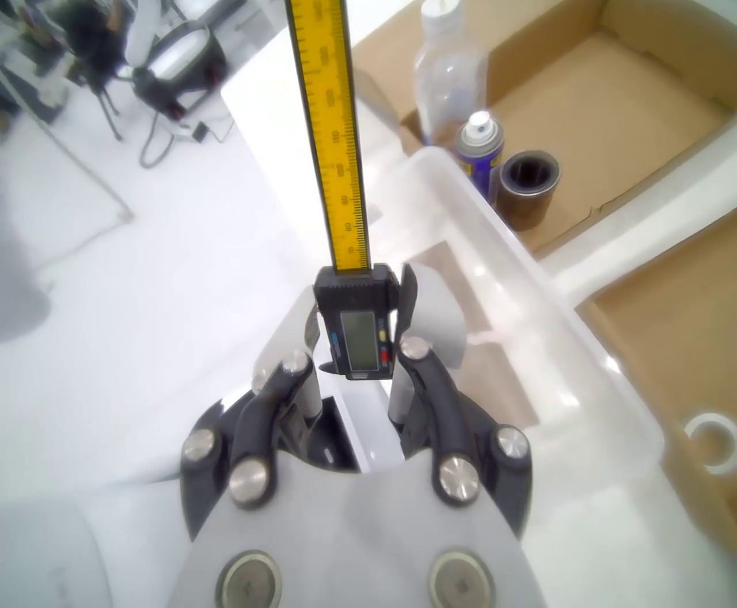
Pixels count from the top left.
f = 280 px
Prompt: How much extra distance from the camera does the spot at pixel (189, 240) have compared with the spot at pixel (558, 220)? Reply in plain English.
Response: Along the optical axis, the spot at pixel (189, 240) lies beyond the spot at pixel (558, 220) by 143 centimetres.

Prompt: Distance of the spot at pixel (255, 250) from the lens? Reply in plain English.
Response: By my estimate, the spot at pixel (255, 250) is 148 centimetres from the camera.

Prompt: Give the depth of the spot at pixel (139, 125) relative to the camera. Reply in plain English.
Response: Measured from the camera, the spot at pixel (139, 125) is 236 centimetres away.

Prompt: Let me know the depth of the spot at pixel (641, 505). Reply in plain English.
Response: The camera is separated from the spot at pixel (641, 505) by 21 centimetres.

